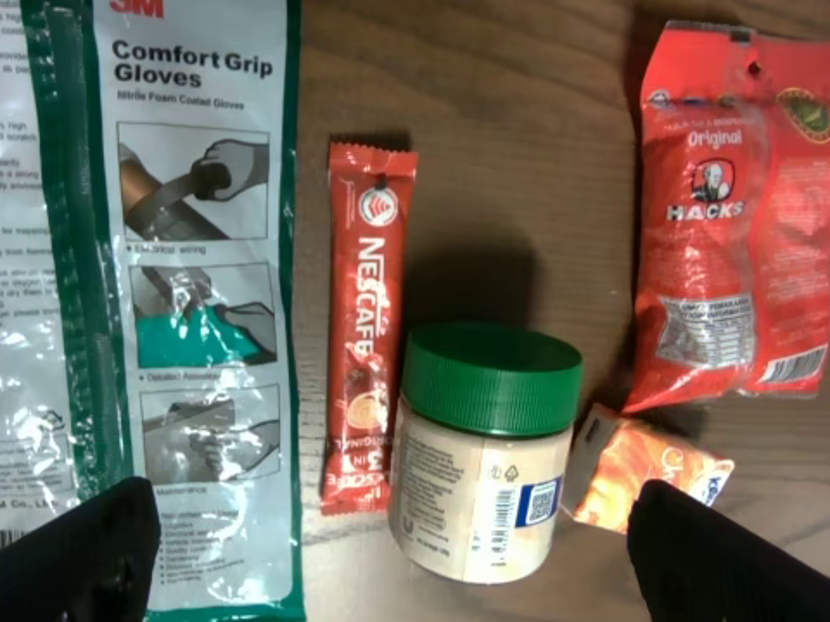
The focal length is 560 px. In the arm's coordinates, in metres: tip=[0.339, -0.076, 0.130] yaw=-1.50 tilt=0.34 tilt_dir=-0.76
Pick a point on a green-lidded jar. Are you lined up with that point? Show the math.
Green-lidded jar: pixel (486, 453)
Going straight down, the gripper lands at: (300, 317)
Gap right in the image ~ 0.054 m
Gap up in the image ~ -0.034 m
Image right, in the arm's axes = (cos(yaw), sin(yaw)) = (cos(-1.50), sin(-1.50)) = (0.071, -0.997)
Image up, in the arm's axes = (-sin(yaw), cos(yaw)) = (0.997, 0.071)
Move = gap right * image right + gap up * image up = 0.054 * (0.071, -0.997) + (-0.034) * (0.997, 0.071) = (-0.030, -0.056) m
Target = tip + move = (0.339, -0.076) + (-0.030, -0.056) = (0.309, -0.132) m
Distance to move = sqrt((-0.030)**2 + (-0.056)**2) = 0.064 m
Lined up (within 0.02 m)? 0.064 >= 0.02, so no
